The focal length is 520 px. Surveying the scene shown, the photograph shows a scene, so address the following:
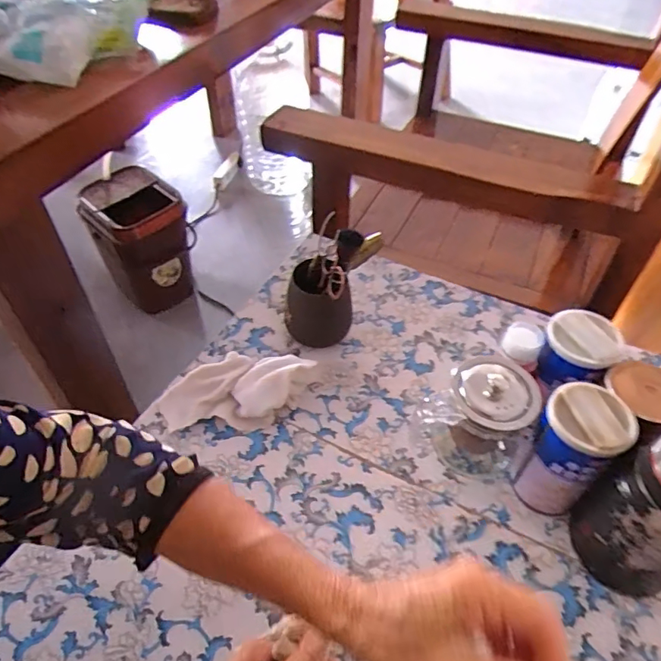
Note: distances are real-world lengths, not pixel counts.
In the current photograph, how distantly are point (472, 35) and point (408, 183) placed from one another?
0.62m

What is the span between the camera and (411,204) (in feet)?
3.42

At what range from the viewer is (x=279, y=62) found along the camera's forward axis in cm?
150.2

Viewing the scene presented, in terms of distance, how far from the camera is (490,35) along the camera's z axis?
3.761 feet

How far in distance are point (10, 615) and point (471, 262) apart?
80.5 centimetres

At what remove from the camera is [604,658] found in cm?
40.7

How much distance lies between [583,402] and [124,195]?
119.3cm

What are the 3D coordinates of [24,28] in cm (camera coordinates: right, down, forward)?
(-39.9, -39.4, 67.6)

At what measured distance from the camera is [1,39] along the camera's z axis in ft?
2.20

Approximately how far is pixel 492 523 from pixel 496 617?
0.23 metres

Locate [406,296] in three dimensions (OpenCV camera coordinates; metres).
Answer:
(0.100, -0.044, 0.677)

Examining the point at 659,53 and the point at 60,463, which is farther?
the point at 659,53

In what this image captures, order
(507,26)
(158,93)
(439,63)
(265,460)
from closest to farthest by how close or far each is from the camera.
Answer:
(265,460) → (158,93) → (507,26) → (439,63)

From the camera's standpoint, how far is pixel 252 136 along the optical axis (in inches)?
65.12

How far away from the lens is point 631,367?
0.46 m

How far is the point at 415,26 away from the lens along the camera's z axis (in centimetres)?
111.2

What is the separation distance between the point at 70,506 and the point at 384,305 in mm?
444

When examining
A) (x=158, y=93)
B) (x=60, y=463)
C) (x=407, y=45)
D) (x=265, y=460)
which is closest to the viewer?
(x=60, y=463)

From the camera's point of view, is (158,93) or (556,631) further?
(158,93)

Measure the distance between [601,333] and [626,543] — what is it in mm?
184

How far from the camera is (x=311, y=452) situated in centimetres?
52.2

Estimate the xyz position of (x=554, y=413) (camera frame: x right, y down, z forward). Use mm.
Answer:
(181, 67, 419)

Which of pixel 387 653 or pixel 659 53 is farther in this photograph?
pixel 659 53
